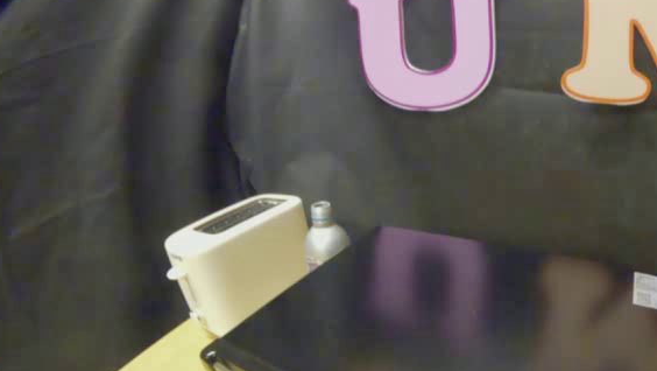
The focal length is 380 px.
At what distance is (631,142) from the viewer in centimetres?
38.3

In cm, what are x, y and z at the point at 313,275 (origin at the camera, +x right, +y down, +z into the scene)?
(-1.2, 7.4, 27.6)

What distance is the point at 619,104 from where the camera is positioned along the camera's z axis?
38.1 cm

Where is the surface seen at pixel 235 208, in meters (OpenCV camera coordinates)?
(-0.160, 0.036, 0.644)

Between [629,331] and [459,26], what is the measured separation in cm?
52.4

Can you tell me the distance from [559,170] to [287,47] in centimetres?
58.9

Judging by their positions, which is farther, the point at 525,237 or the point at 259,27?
the point at 259,27

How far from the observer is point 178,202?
0.79m

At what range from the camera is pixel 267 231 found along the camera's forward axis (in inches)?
21.43

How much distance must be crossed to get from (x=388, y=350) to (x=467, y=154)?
46.0 centimetres

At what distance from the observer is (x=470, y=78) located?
0.53 metres

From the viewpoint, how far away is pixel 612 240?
0.43m

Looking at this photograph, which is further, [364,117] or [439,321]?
[364,117]

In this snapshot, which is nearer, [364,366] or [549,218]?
[364,366]

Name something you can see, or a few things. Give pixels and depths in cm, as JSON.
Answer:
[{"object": "shut toaster oven", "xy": [492, 348], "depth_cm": 16.4}]

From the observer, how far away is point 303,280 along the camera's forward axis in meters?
0.27

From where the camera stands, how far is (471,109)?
0.54m

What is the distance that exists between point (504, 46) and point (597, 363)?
49.1 centimetres
